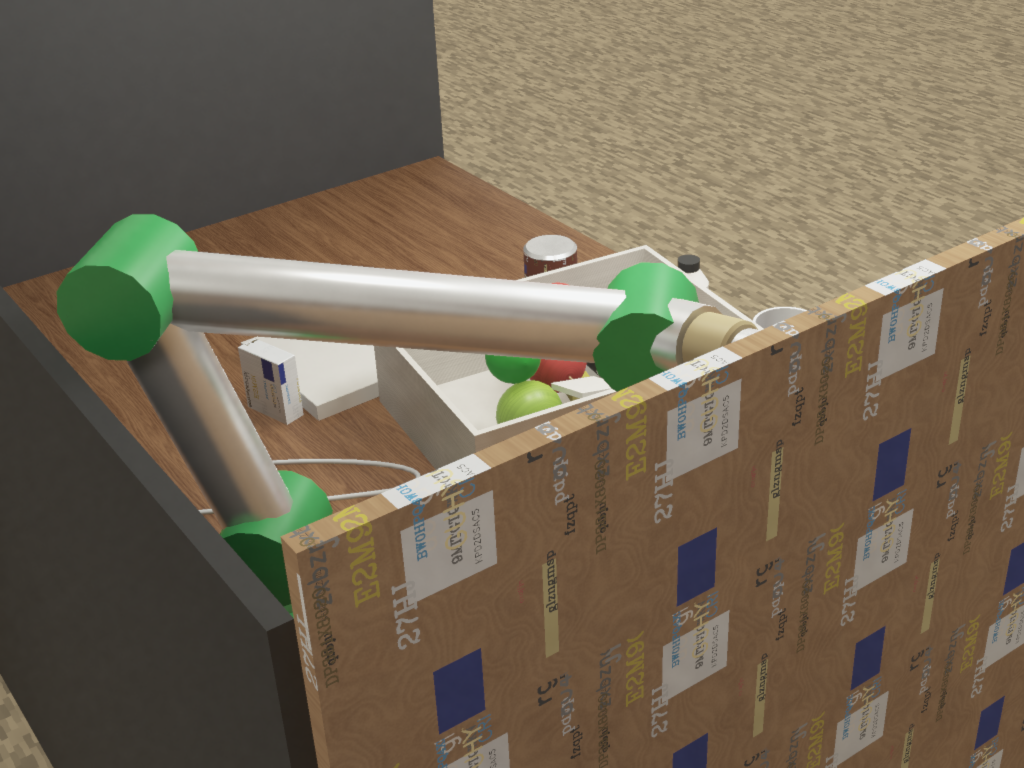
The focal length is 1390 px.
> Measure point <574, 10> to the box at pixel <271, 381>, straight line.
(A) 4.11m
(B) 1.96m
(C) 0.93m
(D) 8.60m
(A)
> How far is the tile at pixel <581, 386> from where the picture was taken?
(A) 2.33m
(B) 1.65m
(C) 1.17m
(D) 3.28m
(B)
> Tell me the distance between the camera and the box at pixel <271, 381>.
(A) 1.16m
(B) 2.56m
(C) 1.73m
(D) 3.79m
(C)
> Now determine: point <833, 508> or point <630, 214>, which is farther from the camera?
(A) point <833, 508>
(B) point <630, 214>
(B)
